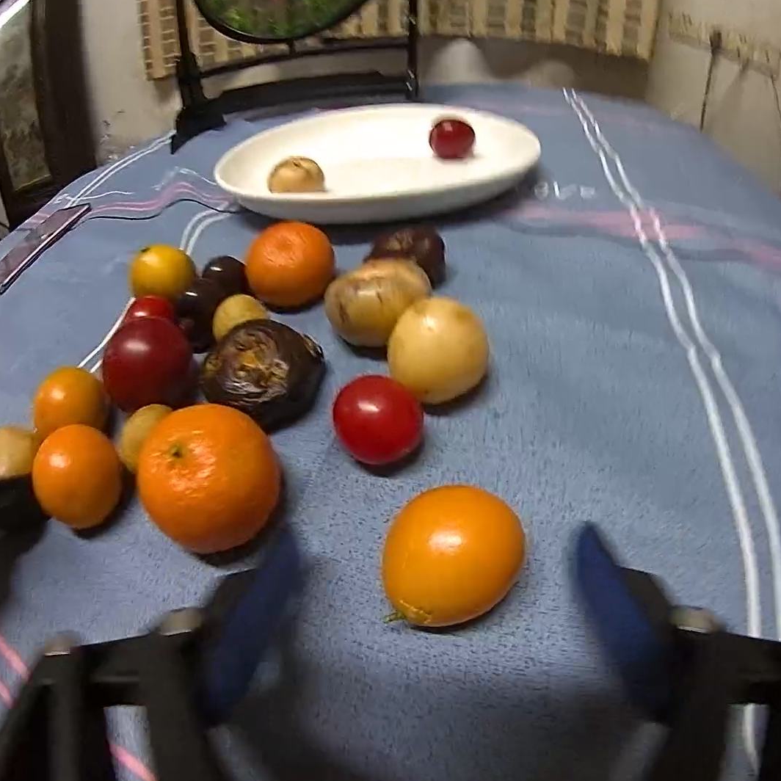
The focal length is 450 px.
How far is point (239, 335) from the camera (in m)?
0.158
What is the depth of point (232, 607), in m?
0.077
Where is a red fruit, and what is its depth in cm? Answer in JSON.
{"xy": [376, 412], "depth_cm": 13.7}
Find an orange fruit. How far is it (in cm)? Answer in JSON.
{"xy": [453, 551], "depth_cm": 10.0}
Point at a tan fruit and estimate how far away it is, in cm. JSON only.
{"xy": [144, 419], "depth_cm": 13.6}
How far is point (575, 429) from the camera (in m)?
0.157
